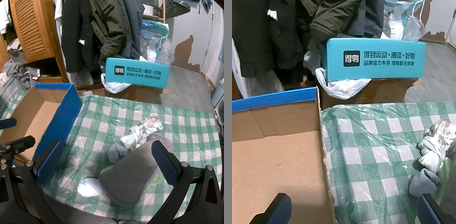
[INFO] spatial distance the empty cardboard box near (263, 182) to the spot at (372, 42): 19 inches
[INFO] closest to lens, the spot at (313, 200) or the spot at (303, 161): the spot at (313, 200)
[INFO] distance camera to the empty cardboard box near (263, 182): 12 inches
[INFO] estimated depth of the spot at (415, 53): 23 inches
